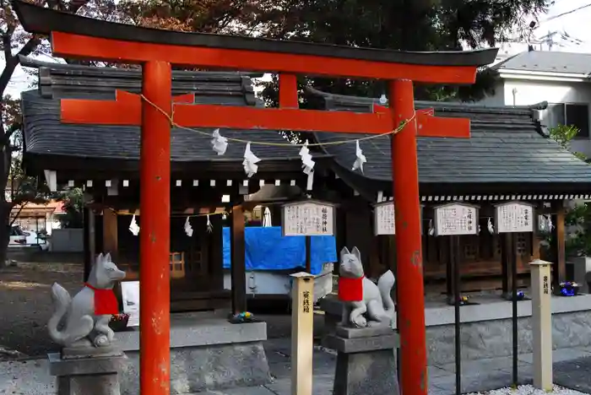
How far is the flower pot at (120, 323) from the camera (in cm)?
812.5
